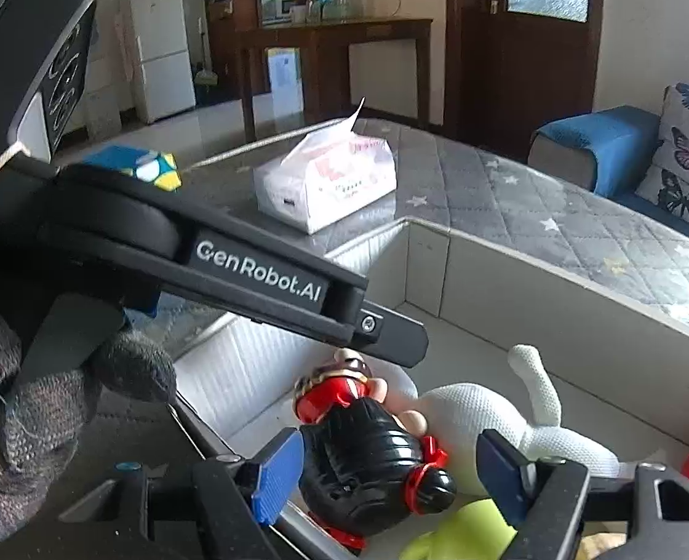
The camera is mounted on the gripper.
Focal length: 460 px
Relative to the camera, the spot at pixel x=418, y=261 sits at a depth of 31cm.
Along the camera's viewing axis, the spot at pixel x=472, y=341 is 30cm out.
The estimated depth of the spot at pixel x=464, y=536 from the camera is 15cm.
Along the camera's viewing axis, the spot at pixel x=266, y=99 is 372cm out.
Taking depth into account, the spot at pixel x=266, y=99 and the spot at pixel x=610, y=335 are 393cm apart.
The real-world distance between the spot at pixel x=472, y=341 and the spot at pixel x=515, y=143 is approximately 217cm.
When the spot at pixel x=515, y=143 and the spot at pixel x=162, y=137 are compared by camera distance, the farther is the spot at pixel x=162, y=137.
